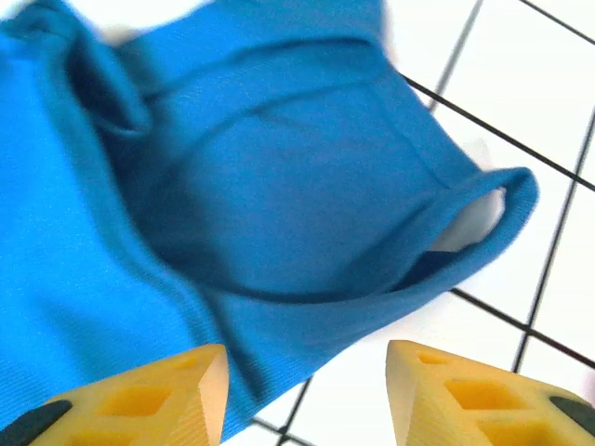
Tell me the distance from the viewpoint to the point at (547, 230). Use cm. 21.2 cm.
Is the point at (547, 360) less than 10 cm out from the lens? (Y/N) N.
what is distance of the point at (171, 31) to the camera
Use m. 0.186 m.
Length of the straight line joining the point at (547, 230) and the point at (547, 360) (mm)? 73 mm.
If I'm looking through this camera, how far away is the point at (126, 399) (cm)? 7.0 cm.
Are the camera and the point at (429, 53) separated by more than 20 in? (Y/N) N.
